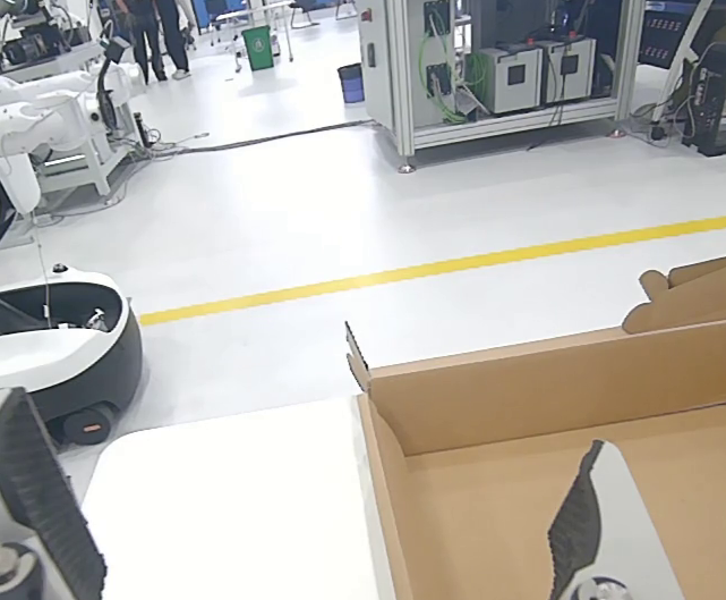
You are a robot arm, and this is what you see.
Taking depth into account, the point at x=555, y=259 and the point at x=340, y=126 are 7.7 ft apart.
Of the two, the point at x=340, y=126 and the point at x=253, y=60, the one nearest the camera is the point at x=340, y=126.
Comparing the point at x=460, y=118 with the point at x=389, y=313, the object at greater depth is the point at x=460, y=118.
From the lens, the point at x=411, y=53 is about 9.8 ft away.
